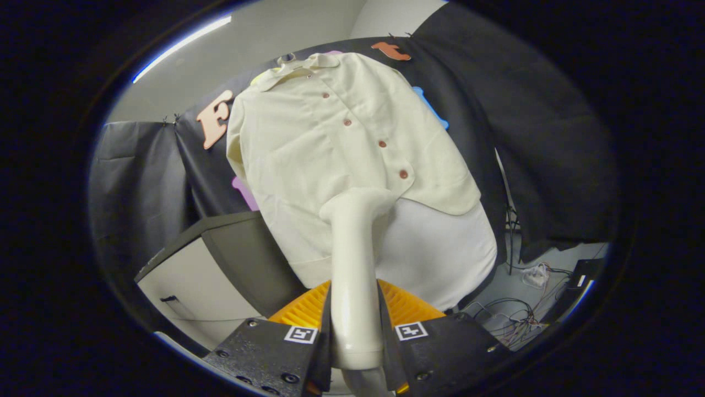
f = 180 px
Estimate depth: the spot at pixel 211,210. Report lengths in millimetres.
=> Its depth is about 646 millimetres.
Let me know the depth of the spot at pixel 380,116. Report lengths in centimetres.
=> Close to 31.2 centimetres.
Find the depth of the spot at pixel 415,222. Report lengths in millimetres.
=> Roughly 293 millimetres from the viewpoint.
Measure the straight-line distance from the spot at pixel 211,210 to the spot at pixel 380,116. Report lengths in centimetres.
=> About 83.0 centimetres apart.
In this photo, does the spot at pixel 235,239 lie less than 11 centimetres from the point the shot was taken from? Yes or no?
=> No.
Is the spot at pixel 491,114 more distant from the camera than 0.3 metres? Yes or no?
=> Yes.
